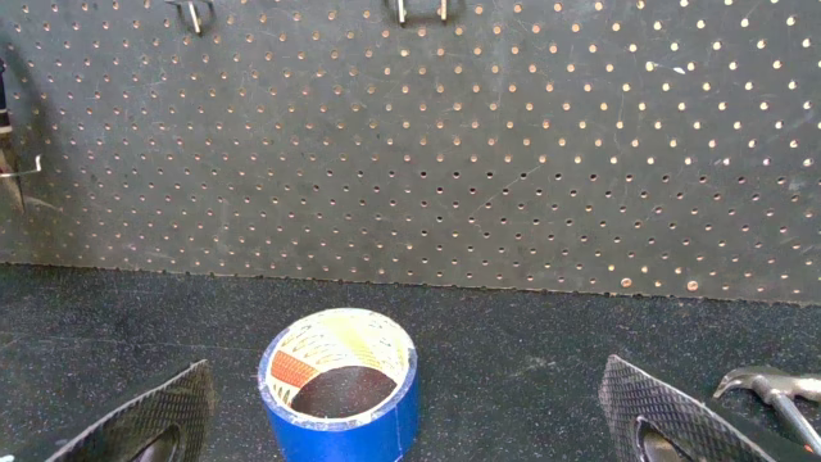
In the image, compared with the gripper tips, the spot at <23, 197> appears higher.
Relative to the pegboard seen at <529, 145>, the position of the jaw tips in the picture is lower.
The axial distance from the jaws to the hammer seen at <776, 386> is 111 mm.
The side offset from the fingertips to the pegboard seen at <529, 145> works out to 84 mm right.
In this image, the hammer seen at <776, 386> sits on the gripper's right.
